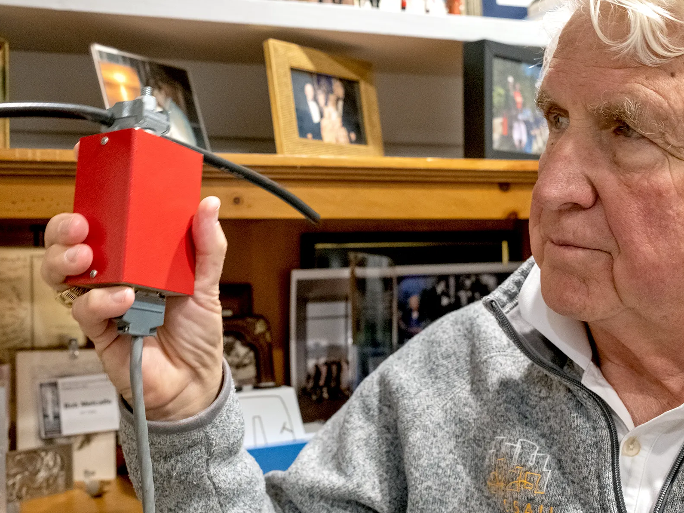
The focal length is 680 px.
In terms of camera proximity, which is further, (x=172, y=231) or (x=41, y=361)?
(x=41, y=361)

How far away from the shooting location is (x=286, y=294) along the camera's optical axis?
1407 millimetres

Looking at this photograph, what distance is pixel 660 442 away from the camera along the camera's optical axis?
0.71 metres

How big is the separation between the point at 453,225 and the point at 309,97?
0.49m

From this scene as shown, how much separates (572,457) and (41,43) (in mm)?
1089

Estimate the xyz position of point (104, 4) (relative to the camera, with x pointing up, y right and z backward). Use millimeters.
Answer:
(394, -370, -1054)

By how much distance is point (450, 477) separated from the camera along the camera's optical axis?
2.72 feet

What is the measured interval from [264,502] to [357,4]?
2.98 feet

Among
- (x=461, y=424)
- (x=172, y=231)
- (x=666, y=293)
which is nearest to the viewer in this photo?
(x=172, y=231)

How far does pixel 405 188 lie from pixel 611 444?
1.85 feet

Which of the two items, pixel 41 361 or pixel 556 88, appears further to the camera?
pixel 41 361

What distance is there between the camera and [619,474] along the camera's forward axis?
72 cm

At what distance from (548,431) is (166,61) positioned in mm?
937

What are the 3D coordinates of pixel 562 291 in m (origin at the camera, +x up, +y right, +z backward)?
(-0.04, 0.23, -0.71)

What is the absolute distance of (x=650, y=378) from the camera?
0.77 meters

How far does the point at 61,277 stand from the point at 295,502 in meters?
0.48

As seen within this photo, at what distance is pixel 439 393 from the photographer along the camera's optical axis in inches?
35.1

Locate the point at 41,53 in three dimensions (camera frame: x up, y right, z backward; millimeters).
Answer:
(377, -556, -1250)

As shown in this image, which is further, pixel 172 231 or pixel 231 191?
pixel 231 191

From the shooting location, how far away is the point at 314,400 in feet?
4.52

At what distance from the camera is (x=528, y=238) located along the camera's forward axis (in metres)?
1.54

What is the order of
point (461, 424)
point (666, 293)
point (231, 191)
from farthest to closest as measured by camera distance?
point (231, 191), point (461, 424), point (666, 293)

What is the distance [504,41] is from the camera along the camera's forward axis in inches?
50.5
